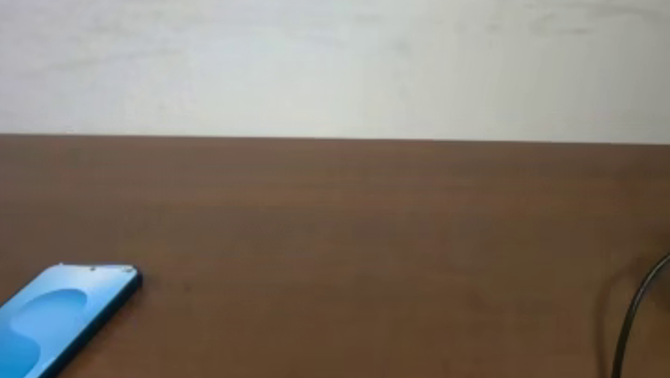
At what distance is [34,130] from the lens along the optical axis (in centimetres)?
74.4

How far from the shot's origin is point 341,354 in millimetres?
356

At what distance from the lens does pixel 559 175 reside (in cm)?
53.3

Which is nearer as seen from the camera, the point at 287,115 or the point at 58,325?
the point at 58,325

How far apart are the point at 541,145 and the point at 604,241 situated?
18.7 centimetres

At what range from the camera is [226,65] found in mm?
650

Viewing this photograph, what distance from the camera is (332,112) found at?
646 mm

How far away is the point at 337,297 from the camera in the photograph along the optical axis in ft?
1.334

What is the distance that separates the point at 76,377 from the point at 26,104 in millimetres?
456

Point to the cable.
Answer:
[619,356]

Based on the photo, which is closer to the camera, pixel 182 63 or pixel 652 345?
pixel 652 345

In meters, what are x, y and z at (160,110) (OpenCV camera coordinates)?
(-0.187, -0.085, 0.693)

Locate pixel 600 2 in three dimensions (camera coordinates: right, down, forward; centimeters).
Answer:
(24.6, -17.4, 53.0)

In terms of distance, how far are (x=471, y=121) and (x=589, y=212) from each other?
0.596 feet

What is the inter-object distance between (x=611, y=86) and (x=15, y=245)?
1.787ft

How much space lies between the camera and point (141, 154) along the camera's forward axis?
661 mm

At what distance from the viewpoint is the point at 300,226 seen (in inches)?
19.56
